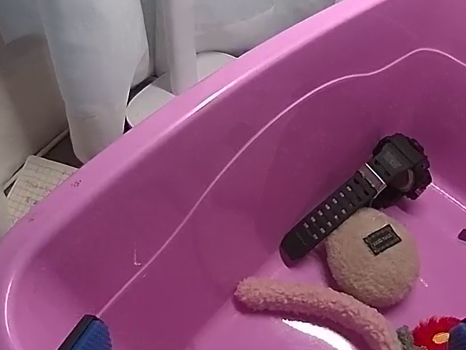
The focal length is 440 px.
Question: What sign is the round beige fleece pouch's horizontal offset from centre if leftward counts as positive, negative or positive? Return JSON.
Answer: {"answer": "negative"}

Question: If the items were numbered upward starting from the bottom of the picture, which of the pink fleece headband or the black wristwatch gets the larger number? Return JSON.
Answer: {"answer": "the black wristwatch"}

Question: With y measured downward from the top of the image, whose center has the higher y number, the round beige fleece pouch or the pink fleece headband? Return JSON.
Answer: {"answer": "the pink fleece headband"}

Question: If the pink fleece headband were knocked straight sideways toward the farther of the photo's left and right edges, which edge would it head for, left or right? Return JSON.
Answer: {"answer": "left"}

